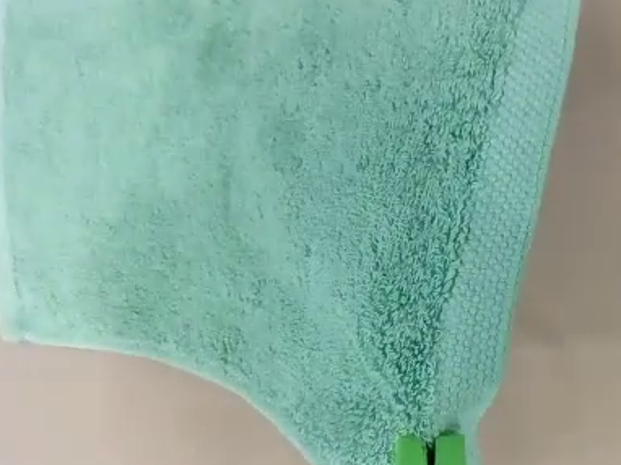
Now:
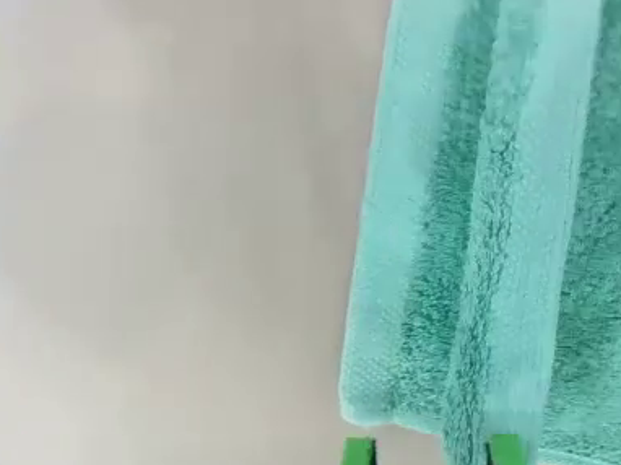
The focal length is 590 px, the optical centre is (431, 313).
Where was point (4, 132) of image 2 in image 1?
out of view
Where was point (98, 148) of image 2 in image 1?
out of view
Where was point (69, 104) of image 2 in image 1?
out of view
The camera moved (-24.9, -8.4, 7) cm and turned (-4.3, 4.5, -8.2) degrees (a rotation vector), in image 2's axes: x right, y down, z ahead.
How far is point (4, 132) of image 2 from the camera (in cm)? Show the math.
Match in image 1: out of view, so can't triangulate
Depth ≈ 18.6 cm
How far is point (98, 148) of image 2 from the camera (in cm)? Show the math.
Match in image 1: out of view, so can't triangulate
Depth ≈ 18.5 cm
